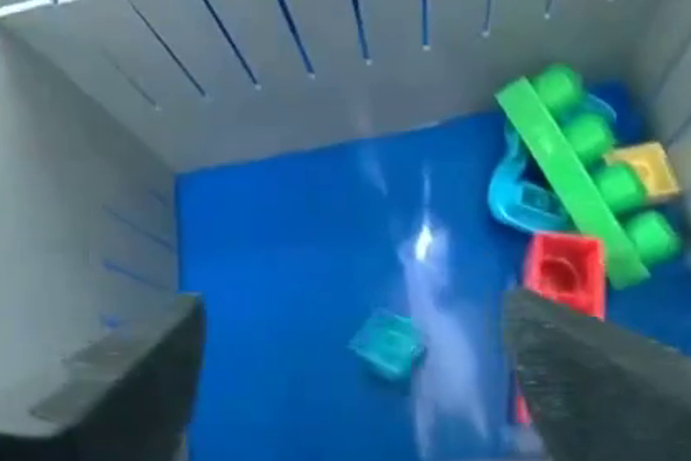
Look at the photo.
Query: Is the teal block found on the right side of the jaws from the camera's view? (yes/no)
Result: yes
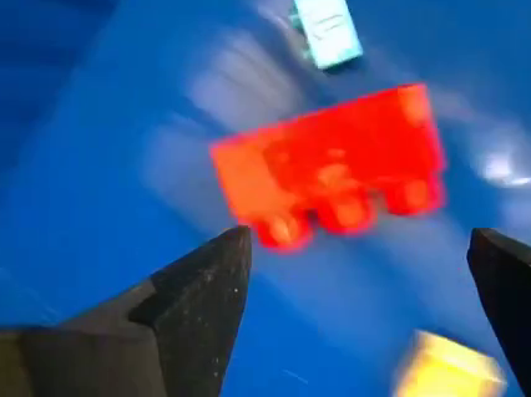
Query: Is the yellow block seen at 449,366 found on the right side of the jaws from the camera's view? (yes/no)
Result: yes
